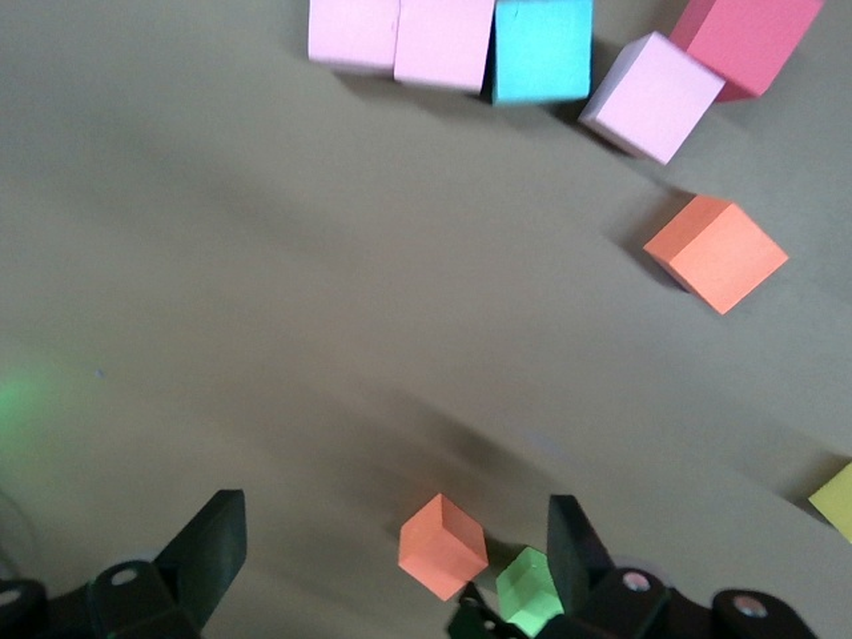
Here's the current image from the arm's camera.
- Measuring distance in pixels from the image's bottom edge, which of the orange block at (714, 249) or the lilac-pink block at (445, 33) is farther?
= the lilac-pink block
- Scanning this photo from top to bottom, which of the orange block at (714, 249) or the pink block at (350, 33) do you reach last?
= the orange block
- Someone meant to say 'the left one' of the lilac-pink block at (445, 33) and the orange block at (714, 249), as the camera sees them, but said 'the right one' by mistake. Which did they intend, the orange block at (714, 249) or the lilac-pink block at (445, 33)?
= the lilac-pink block
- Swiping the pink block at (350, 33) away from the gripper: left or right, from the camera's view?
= left
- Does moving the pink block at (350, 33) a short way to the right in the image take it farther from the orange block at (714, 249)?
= no
